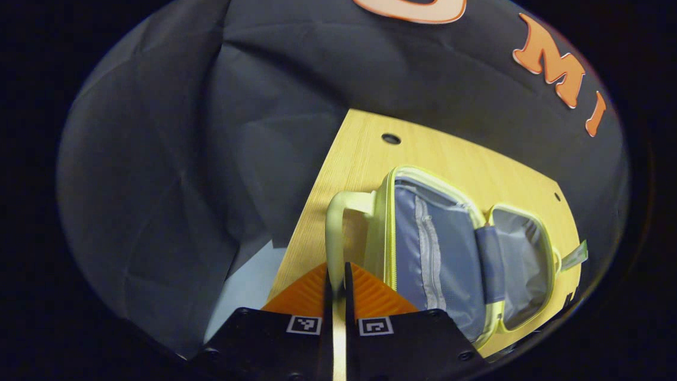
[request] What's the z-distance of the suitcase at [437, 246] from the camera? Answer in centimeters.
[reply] 20.7 centimeters.
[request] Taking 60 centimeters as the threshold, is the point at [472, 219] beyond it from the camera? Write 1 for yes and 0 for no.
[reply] 0
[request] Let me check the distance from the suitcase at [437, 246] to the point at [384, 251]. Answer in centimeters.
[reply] 10.3 centimeters.
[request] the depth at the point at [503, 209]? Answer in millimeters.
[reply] 269 millimeters.
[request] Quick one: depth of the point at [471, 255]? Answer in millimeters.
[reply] 203 millimeters.
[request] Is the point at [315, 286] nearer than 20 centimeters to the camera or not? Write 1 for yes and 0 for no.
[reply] 1
